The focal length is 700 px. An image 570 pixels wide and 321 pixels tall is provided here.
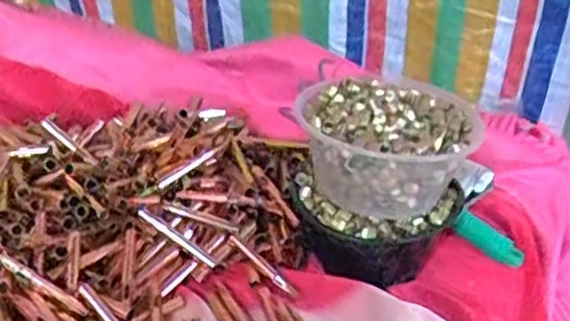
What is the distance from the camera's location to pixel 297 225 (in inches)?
27.15

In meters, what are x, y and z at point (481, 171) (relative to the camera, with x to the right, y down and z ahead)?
(0.218, 0.012, 0.781)

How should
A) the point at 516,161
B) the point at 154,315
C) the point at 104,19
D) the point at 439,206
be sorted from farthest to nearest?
the point at 104,19 > the point at 516,161 > the point at 439,206 > the point at 154,315

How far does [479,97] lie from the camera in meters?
0.970

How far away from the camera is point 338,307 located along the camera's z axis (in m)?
0.630

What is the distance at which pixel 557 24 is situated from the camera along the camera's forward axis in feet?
2.692

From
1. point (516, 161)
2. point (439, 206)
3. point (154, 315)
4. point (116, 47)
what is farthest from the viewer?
point (116, 47)

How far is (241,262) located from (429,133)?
0.209m

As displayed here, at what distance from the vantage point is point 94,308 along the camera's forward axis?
22.36 inches

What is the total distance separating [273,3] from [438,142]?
0.403 meters

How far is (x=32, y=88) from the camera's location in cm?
87.3

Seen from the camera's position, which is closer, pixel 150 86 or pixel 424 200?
pixel 424 200

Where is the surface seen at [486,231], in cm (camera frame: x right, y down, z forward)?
(20.6, 7.3, 72.1)

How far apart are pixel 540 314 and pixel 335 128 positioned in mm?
446

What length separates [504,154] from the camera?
851 mm

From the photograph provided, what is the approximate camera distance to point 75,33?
93.9cm

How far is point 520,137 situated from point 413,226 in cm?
31.9

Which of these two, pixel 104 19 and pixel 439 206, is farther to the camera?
pixel 104 19

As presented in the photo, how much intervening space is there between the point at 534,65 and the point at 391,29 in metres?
0.184

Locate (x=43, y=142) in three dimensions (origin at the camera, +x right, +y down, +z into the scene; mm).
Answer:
(-238, -17, 688)

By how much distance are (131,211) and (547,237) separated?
50.0 cm

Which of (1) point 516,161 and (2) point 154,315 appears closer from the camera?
(2) point 154,315

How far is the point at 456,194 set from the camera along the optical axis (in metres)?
0.676
